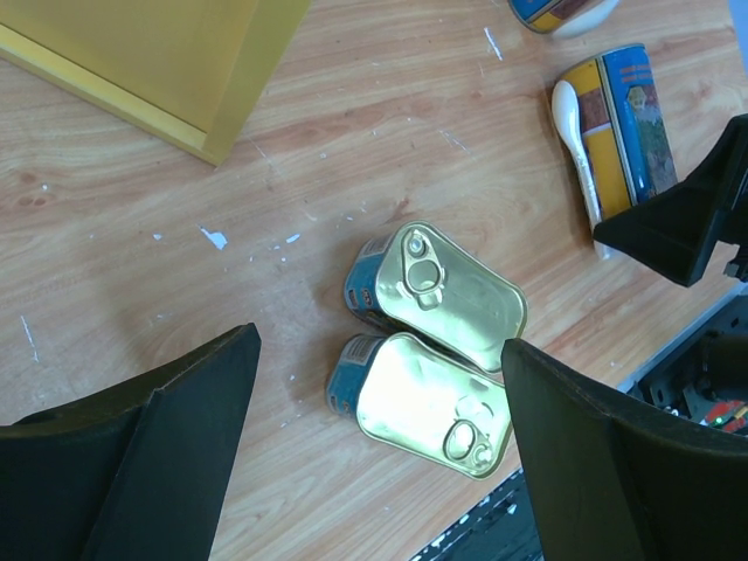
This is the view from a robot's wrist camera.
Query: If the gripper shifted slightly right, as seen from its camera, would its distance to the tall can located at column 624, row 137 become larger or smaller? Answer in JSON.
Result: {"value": "smaller"}
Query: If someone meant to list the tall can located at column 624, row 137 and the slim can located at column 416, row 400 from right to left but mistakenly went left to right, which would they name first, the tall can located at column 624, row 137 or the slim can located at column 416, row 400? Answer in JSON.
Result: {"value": "the slim can"}
